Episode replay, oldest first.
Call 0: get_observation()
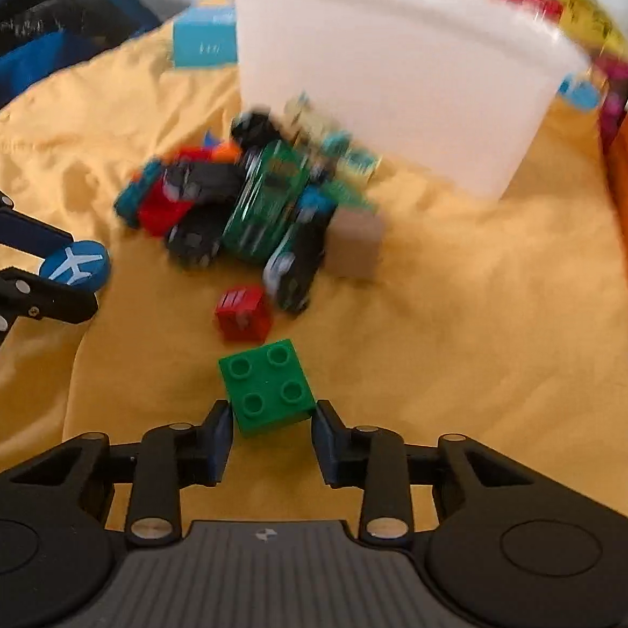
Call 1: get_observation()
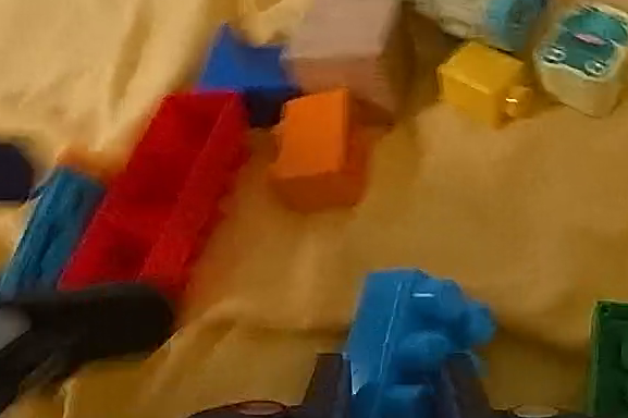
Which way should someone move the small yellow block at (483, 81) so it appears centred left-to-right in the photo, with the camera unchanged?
Left.
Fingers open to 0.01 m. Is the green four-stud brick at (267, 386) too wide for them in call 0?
Yes.
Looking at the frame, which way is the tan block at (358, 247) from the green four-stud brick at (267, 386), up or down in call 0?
Up.
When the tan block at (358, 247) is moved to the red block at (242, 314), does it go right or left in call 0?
Left.
